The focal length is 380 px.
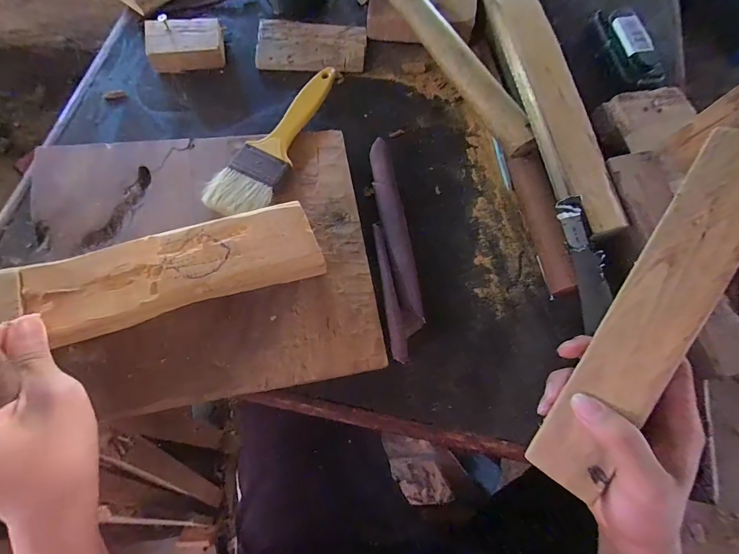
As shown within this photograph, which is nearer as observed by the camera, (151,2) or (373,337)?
(373,337)

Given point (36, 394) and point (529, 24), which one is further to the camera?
point (529, 24)

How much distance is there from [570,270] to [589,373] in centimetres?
9.2

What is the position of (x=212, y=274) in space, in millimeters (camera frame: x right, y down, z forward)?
(-107, -1, 256)

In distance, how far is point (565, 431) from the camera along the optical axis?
24.4 cm

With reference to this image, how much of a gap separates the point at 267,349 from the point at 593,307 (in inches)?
9.95

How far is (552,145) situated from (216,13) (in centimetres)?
37.2

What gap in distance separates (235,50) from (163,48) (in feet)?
0.230

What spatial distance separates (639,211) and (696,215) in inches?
3.34

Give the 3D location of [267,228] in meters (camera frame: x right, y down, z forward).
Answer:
(-0.072, -0.034, 0.266)

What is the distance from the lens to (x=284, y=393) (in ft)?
0.977

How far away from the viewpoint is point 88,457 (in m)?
0.223

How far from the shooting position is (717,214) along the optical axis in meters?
0.220

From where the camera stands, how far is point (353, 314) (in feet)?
0.957

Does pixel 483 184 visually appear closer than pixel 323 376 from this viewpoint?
No

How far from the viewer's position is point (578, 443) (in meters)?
0.240

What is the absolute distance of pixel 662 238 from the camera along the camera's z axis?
0.769 ft

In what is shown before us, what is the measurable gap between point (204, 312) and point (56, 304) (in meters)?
0.089

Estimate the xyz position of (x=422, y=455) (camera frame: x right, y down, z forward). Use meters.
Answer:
(0.053, 0.180, 0.379)

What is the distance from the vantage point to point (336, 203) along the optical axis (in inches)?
12.60

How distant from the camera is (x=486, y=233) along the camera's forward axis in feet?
1.139

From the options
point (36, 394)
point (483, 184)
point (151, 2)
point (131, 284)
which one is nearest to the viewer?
point (36, 394)

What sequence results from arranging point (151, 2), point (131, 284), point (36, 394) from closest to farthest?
point (36, 394), point (131, 284), point (151, 2)
